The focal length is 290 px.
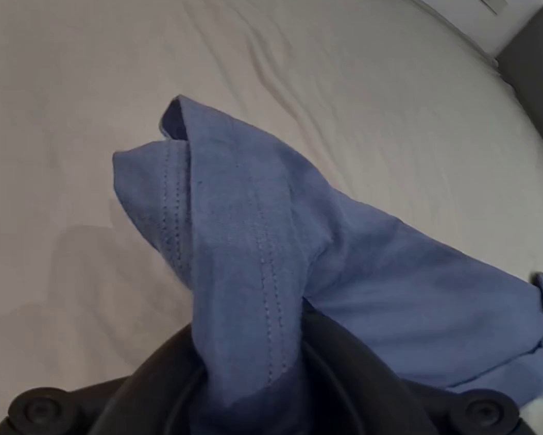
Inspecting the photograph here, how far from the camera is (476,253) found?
279 mm

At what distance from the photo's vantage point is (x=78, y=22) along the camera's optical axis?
18.5 cm

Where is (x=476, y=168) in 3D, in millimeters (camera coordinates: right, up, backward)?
(309, 62, -366)

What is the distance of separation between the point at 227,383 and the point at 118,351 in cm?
8.6

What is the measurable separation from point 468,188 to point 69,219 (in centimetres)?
41.8

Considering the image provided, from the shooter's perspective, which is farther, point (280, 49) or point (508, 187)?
point (508, 187)

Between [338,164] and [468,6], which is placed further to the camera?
[468,6]

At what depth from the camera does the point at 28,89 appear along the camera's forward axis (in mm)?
148

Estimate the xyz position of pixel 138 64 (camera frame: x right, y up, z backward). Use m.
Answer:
(-0.108, 0.120, -0.196)

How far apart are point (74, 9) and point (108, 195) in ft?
0.69

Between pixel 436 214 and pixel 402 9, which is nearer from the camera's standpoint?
pixel 436 214

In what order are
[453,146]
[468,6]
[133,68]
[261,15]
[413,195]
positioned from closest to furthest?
[133,68]
[413,195]
[261,15]
[453,146]
[468,6]

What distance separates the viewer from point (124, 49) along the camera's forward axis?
0.20 meters

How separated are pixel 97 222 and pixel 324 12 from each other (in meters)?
0.44

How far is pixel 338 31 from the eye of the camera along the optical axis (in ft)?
1.19

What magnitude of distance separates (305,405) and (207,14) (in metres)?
0.34

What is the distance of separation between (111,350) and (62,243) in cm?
6.2

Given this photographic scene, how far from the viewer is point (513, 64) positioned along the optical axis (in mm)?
986

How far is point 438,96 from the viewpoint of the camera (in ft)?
1.37

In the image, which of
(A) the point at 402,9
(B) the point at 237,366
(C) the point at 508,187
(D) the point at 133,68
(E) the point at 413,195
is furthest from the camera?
(A) the point at 402,9

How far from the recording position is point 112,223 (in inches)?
5.84

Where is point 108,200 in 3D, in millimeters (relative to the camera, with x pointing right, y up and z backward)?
(-94, 7, -152)

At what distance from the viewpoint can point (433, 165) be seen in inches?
12.17
